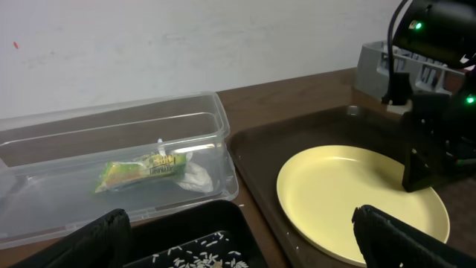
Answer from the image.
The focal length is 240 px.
**Question:** Out of the brown tray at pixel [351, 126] and the yellow plate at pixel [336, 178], which is closer to the end effector? Answer in a sentence.
**Answer:** The hand is nearer to either the brown tray or the yellow plate, and that one is the yellow plate.

**Question:** how far till the fingertips are even with the green-yellow wrapper
Answer in a sentence.
**Answer:** Along the tool axis, the green-yellow wrapper sits beyond the tool tip by 20.2 centimeters.

**Question:** Lateral offset direction of the green-yellow wrapper relative to the TCP: left or right? Answer in a sentence.
**Answer:** From the hand's current position, the green-yellow wrapper is to the left.

